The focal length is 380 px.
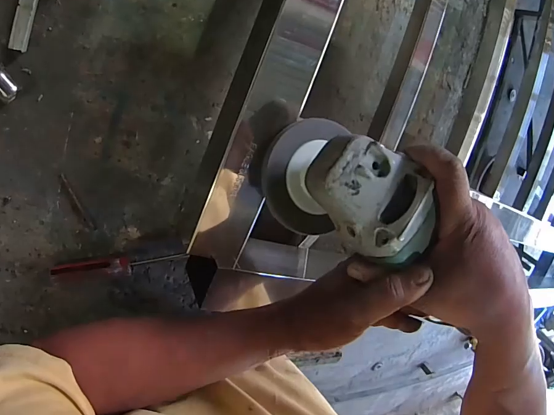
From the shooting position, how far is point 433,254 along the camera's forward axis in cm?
24.9

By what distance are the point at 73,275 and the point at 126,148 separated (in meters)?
0.165

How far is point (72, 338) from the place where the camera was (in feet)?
0.857

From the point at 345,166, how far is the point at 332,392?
207.3 centimetres

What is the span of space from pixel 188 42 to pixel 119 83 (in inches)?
3.02

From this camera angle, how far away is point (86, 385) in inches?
9.52

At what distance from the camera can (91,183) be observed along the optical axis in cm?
35.1

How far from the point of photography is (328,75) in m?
0.392

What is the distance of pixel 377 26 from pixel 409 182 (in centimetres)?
23.3

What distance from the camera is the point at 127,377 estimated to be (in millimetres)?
255

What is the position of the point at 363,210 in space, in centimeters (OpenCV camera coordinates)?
(5.8, 0.3, 24.9)

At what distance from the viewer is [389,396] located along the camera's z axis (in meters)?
2.412

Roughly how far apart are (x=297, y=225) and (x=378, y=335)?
191.1 cm

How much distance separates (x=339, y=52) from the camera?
1.264 ft

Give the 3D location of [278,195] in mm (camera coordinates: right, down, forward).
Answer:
(1, -9, 304)

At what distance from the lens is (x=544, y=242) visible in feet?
3.667

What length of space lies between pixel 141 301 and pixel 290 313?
0.744 ft

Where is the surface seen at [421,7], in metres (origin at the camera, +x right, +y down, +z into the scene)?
(0.156, -0.196, 0.330)
